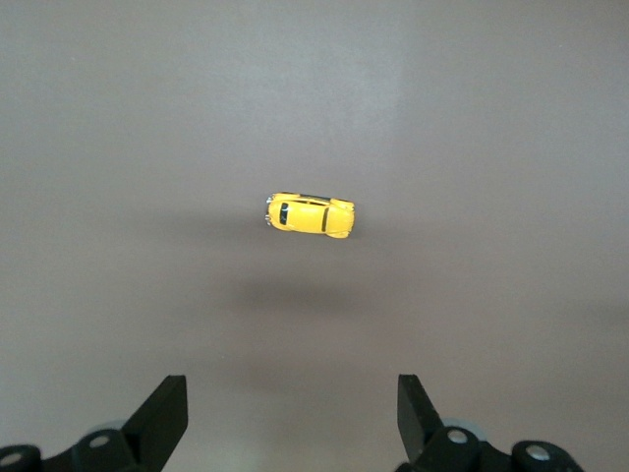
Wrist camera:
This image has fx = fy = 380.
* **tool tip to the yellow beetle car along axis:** 297 mm
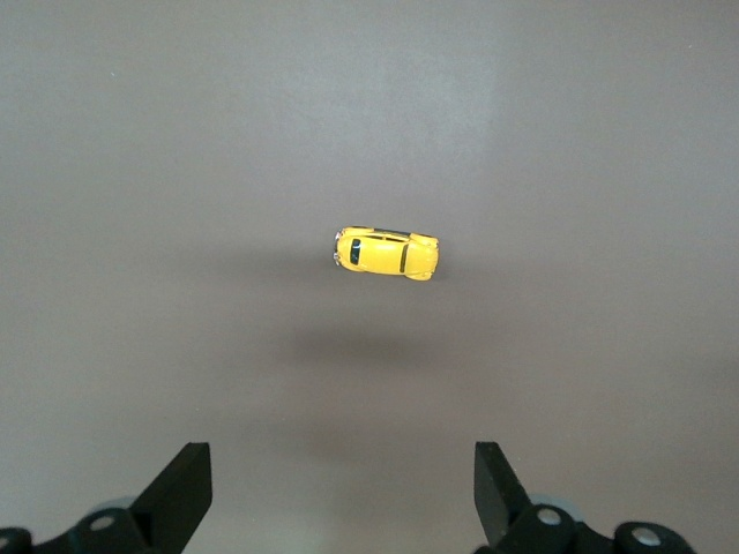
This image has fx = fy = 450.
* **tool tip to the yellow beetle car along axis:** 295 mm
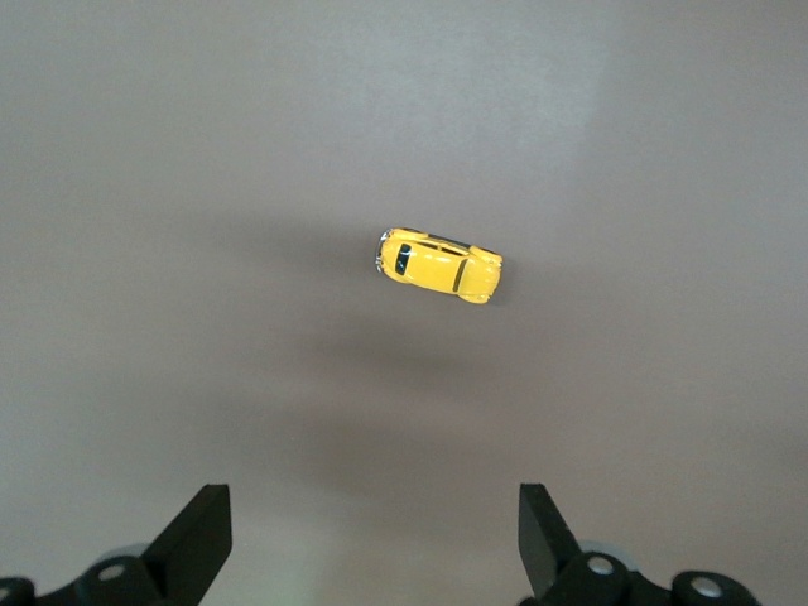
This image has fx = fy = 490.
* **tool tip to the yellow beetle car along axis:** 253 mm
